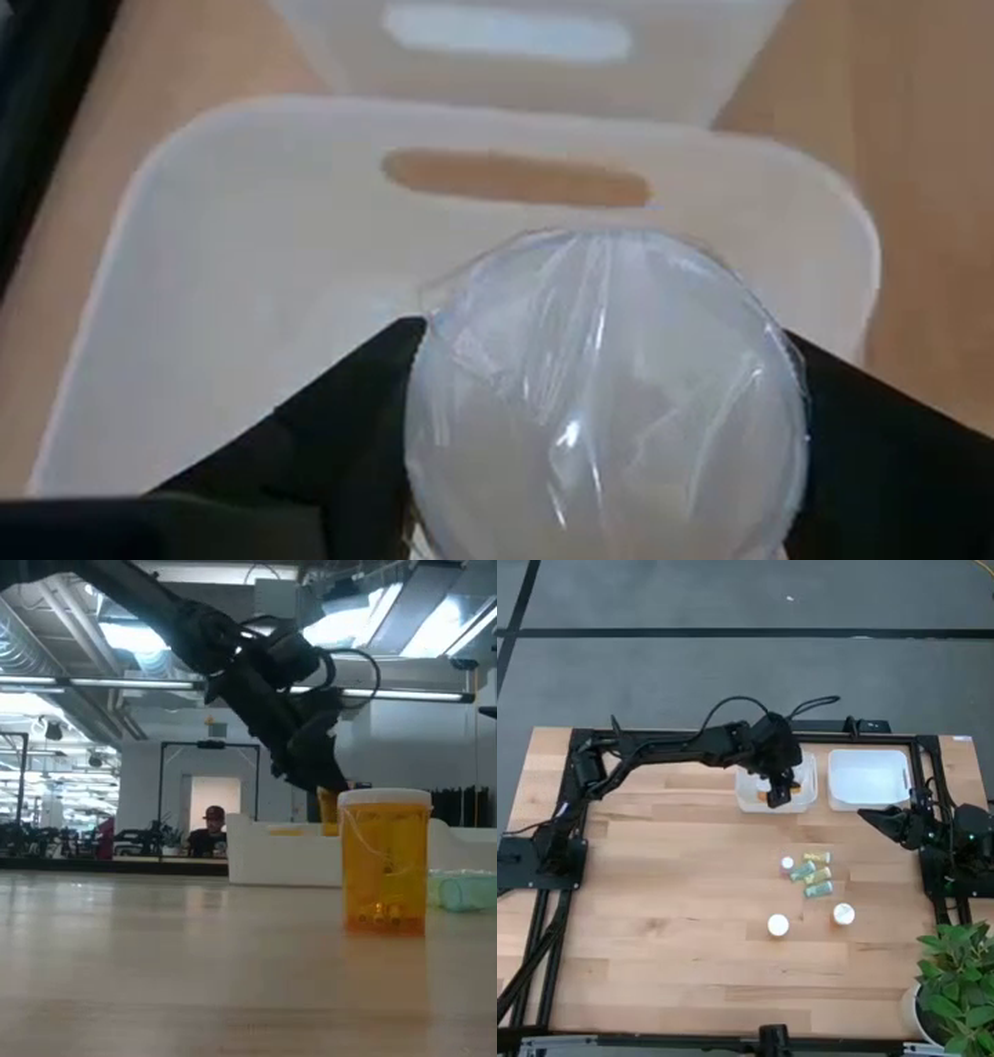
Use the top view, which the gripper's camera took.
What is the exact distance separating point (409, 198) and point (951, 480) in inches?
5.18

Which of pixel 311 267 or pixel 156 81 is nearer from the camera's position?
pixel 311 267

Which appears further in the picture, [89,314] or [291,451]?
[89,314]

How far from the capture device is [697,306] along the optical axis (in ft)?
0.30

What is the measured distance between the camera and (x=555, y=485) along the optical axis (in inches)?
3.50

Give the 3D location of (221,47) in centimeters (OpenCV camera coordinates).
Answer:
(-8.9, -7.5, 25.6)

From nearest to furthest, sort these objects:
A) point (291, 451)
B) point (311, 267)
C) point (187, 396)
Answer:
point (291, 451), point (187, 396), point (311, 267)

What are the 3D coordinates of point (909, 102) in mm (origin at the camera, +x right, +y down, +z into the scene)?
(129, -56, 236)

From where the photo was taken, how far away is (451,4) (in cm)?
17.1

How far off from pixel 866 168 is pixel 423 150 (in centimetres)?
14.3

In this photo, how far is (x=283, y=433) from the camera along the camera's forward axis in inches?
2.93

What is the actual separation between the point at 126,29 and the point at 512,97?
0.467ft

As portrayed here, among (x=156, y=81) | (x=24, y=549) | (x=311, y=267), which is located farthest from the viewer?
(x=156, y=81)

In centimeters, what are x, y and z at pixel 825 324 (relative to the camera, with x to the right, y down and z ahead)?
(6.4, 0.8, 15.0)

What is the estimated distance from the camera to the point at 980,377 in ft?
0.68

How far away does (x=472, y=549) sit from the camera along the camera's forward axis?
8.9 cm

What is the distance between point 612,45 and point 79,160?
0.17m

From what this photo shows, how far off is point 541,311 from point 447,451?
0.063 ft

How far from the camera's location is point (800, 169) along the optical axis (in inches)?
5.70

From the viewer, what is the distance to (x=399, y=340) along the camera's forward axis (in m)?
0.10

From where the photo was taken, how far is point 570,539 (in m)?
0.09

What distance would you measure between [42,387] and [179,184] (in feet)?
0.33

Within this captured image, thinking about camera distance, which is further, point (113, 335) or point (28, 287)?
point (28, 287)
